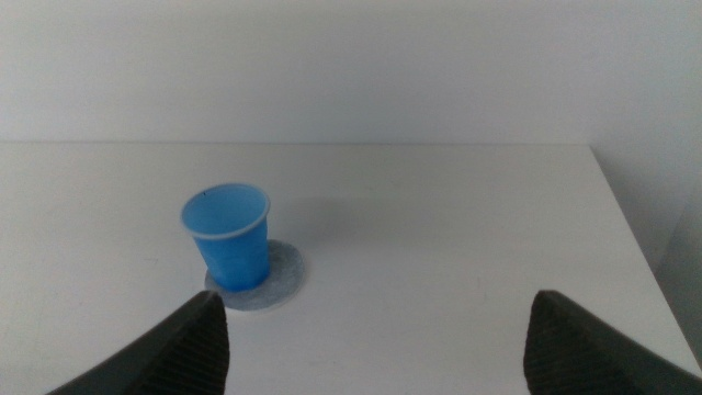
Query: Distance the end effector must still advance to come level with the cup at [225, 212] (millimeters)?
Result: The forward distance from the fingertips along the gripper's pointing direction to the cup at [225, 212] is 289 millimeters.
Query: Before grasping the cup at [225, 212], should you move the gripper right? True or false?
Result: false
